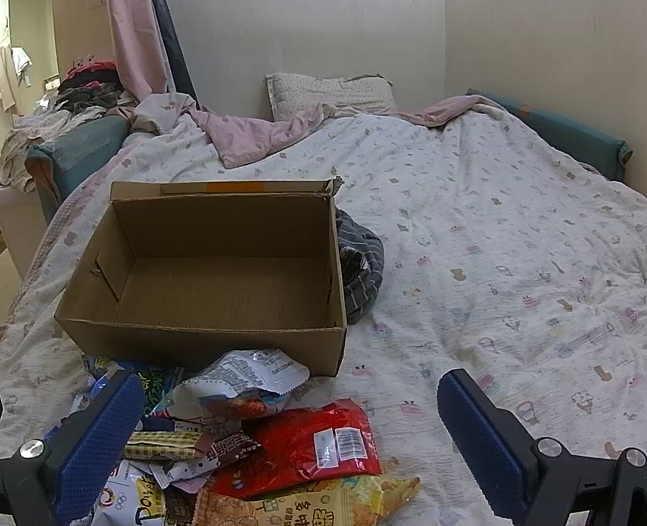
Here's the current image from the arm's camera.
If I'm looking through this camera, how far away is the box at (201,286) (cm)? 43.4 cm
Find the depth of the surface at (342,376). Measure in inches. 13.7 in
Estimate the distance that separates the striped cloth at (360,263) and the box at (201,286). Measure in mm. 201 mm
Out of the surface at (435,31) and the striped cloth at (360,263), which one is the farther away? the surface at (435,31)
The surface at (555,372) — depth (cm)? 31.8 cm
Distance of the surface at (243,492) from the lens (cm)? 21.0 cm
